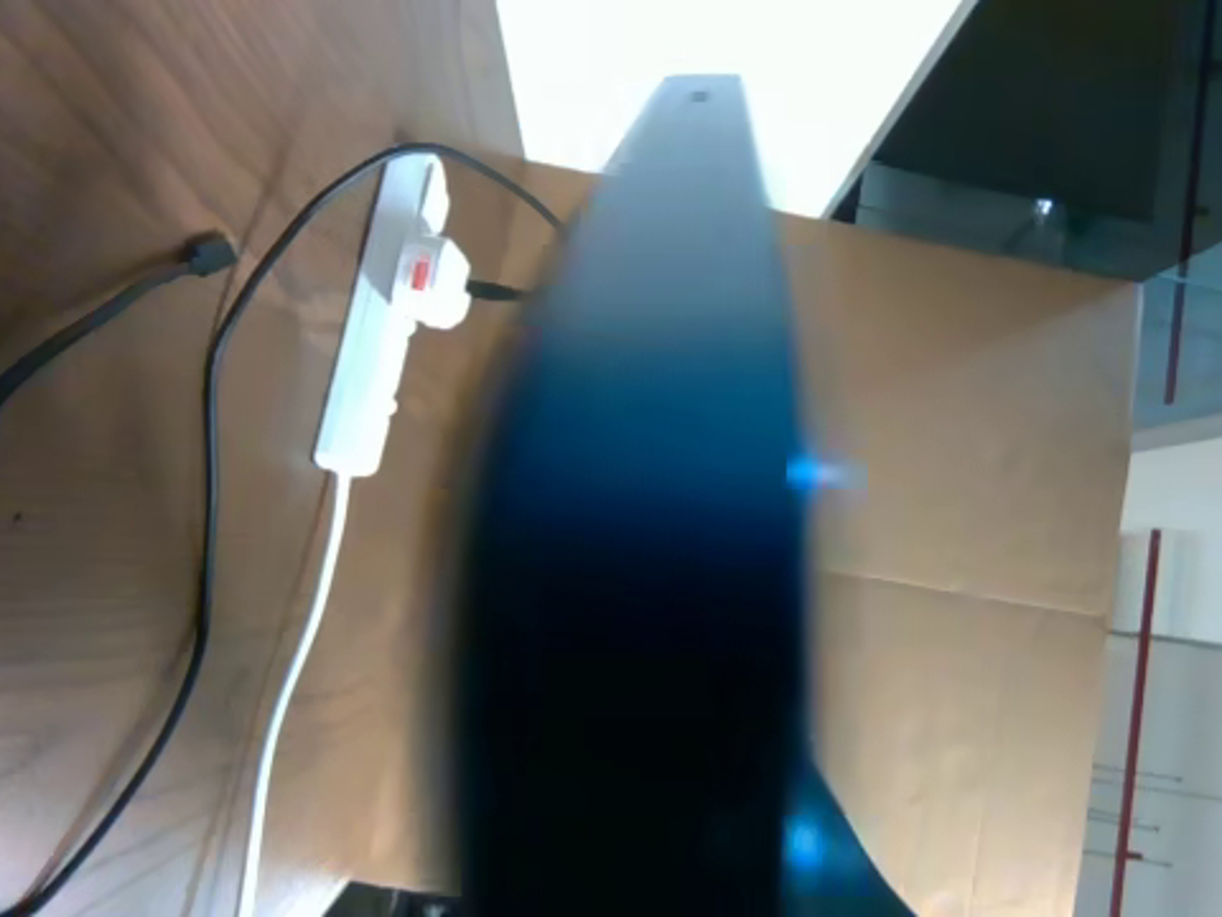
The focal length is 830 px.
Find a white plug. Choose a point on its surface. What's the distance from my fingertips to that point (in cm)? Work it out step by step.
Where the fingertips would meet: at (703, 751), depth ≈ 9.5 cm
White plug: at (413, 263), depth ≈ 49.1 cm
Forward = object depth - fingertip depth = 49.1 - 9.5 = 39.6 cm
Right of the fingertips ≈ -17.6 cm
Down from the fingertips ≈ -15.0 cm
Total distance = sqrt(forward^2 + right^2 + down^2) = sqrt(39.6^2 + (-17.6)^2 + (-15.0)^2) = 45.9 cm
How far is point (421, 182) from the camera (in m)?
0.509
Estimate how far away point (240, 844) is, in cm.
49.5
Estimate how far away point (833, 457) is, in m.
0.964
